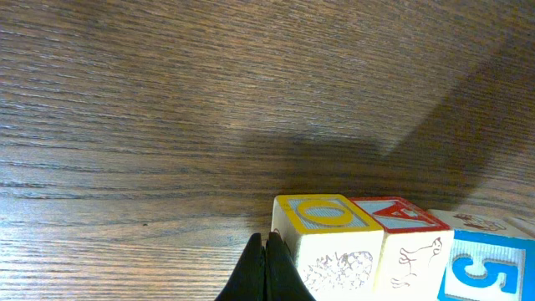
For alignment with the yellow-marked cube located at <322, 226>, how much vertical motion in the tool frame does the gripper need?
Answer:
In the tool frame, the yellow-marked cube located at <322, 226>'s up/down displacement from the approach line is 1.3 cm up.
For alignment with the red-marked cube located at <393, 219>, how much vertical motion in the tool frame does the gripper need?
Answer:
In the tool frame, the red-marked cube located at <393, 219>'s up/down displacement from the approach line is 0.7 cm up.
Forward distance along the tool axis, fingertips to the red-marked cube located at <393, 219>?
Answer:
The red-marked cube located at <393, 219> lies ahead of the gripper tips, along the gripper axis, by 0.6 cm.
